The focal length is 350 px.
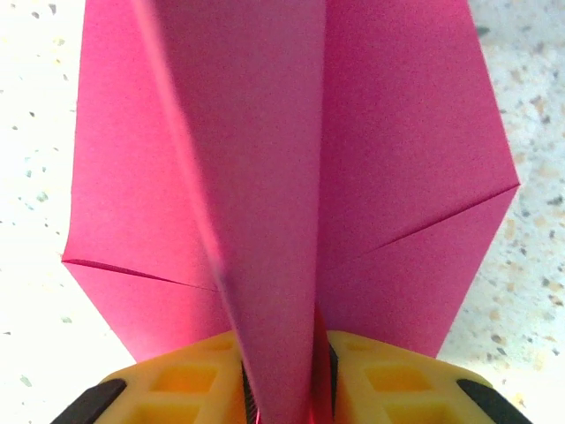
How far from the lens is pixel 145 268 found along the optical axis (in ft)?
0.297

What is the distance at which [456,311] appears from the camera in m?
0.086

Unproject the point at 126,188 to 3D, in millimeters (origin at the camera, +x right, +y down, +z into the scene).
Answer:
(-40, -7, 87)

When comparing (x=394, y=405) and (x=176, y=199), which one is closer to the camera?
(x=394, y=405)

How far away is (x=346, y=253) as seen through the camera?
3.35 inches

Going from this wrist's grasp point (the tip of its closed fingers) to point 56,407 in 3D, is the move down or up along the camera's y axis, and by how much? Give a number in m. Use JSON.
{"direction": "down", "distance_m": 0.024}

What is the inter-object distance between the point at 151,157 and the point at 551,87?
3.60 inches

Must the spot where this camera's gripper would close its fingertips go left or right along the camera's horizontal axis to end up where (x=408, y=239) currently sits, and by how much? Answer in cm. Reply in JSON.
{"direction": "right", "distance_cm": 2.9}

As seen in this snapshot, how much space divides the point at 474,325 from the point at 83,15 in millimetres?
120

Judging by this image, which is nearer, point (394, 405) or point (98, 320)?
point (394, 405)

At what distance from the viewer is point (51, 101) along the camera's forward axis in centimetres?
8.4

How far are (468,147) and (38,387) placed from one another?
137 millimetres

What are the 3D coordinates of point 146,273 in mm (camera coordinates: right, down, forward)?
(-36, 15, 91)

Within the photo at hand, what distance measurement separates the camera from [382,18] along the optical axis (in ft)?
0.233

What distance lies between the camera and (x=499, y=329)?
86 mm

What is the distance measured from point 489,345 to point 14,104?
134 millimetres

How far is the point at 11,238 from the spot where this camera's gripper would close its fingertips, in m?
0.081

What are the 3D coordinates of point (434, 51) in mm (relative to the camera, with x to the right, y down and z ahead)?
(32, -34, 72)

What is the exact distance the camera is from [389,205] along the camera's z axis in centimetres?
8.2

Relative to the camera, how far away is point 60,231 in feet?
0.301

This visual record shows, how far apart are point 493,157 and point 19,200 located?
118 millimetres

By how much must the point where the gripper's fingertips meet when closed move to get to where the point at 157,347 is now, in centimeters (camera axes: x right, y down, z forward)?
(-3.7, 0.2, 0.3)

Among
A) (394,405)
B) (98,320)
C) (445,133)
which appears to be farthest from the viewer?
(98,320)

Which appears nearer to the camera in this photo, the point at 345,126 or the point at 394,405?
the point at 394,405

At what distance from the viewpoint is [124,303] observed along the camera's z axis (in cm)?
9.4

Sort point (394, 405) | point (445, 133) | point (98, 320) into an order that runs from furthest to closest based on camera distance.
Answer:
point (98, 320), point (445, 133), point (394, 405)

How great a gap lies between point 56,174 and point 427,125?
0.092 meters
